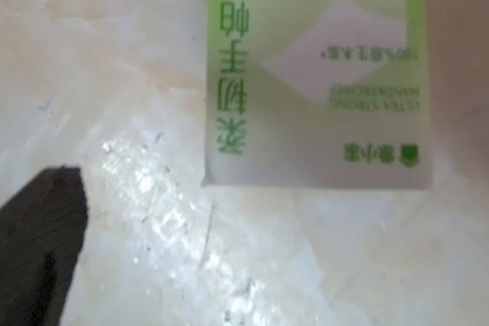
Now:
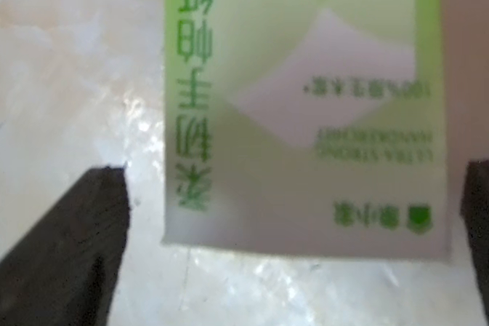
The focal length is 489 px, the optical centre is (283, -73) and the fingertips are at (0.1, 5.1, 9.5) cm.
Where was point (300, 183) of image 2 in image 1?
[317, 129]
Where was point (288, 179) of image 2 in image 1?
[308, 126]
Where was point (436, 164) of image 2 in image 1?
[422, 112]
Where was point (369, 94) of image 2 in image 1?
[371, 59]
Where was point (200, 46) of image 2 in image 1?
[239, 23]
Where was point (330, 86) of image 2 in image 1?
[341, 53]
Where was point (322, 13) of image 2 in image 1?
out of view
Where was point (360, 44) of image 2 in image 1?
[364, 20]
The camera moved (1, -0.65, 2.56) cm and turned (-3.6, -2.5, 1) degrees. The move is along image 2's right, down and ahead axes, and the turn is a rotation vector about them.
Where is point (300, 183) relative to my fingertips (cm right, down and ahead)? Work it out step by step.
Same point in image 1: (317, 129)
Lens distortion: small
With the camera's turn undone = (317, 129) rotated by (3.6, 2.5, -1) degrees = (341, 94)
Shift in y = 94 - 183 = -89 px
Pixels from centre = 94 - (-73) = 167 px
Depth = (focal length * move down - pixels from centre * move ahead) / shift = (489 * (-0.65) - 167 * 2.56) / (-89) = (-317.85 - 427.52) / (-89) = -745.37 / (-89) = 8.4 cm
Right of the camera: about 0.3 cm
Down from the camera: about 4.1 cm
From the fingertips = (right, down, depth) - fingertips = (0.3, 4.1, 8.4) - (0.1, 5.1, 9.5) = (0.2, -1.0, -1.1) cm
Between the fingers? maybe
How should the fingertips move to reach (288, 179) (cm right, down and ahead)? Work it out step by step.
Same point in image 1: (308, 126)
Lens distortion: small
With the camera's turn undone = (308, 126) rotated by (3.6, 2.5, -1) degrees = (332, 91)
Shift in y = 91 - 179 = -88 px
Pixels from centre = 91 - (-73) = 164 px
Depth = (focal length * move down - pixels from centre * move ahead) / shift = (489 * (-0.65) - 164 * 2.56) / (-88) = (-317.85 - 419.84) / (-88) = -737.69 / (-88) = 8.4 cm
Right of the camera: about 0.1 cm
Down from the camera: about 4.0 cm
From the fingertips = (right, down, depth) - fingertips = (0.1, 4.0, 8.4) - (0.1, 5.1, 9.5) = (0.0, -1.1, -1.1) cm
Between the fingers? maybe
